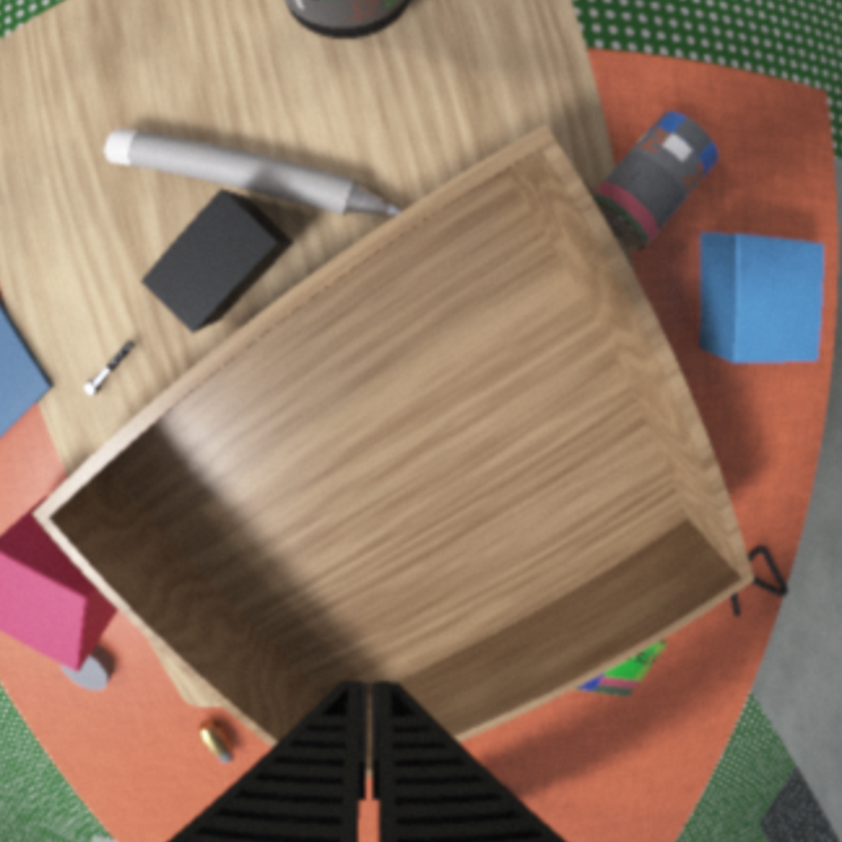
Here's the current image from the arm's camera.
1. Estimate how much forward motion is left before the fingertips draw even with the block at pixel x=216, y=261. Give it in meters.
0.137 m
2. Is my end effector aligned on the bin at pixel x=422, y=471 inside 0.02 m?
No
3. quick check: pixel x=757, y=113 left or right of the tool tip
Right
